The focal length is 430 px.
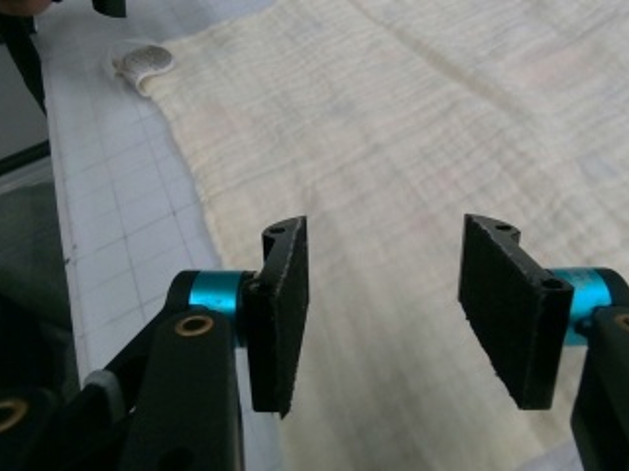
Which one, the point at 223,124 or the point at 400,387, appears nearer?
the point at 400,387

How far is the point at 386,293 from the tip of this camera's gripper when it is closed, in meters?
0.04

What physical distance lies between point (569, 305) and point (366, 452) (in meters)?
0.08

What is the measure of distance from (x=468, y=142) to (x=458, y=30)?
0.297 feet

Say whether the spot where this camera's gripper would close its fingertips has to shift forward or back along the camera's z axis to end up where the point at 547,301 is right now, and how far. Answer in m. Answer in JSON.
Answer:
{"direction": "back", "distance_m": 0.045}

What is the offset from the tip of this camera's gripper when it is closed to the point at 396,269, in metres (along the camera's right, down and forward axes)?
(0.014, 0.004, 0.044)

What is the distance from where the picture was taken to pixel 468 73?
0.691ft

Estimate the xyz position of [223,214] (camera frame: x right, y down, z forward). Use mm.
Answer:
(-40, -9, 190)

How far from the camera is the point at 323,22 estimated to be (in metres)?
0.27

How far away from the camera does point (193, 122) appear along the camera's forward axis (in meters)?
0.23

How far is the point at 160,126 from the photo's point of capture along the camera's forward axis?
23.8cm

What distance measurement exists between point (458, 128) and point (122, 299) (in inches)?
6.34

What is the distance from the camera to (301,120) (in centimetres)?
21.6

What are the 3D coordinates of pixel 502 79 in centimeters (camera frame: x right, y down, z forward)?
(9.2, -7.7, 20.3)

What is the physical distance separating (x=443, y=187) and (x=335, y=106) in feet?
0.25

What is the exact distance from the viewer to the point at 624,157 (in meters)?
0.16

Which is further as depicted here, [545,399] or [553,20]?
[553,20]

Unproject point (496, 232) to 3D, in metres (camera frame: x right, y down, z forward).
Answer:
(0.039, -0.001, 0.090)

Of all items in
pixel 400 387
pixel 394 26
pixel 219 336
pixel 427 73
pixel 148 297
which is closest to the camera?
pixel 219 336

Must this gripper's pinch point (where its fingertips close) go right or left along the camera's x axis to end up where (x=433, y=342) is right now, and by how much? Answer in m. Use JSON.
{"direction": "right", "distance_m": 0.023}

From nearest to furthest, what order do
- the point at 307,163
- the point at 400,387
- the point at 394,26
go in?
the point at 400,387 < the point at 307,163 < the point at 394,26

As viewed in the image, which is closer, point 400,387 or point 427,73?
point 400,387

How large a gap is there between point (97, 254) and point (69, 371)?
122 millimetres

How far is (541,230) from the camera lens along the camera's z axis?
0.498 ft

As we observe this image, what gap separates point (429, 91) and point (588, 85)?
0.07 m

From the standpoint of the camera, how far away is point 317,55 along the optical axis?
9.71 inches

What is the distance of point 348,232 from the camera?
0.558ft
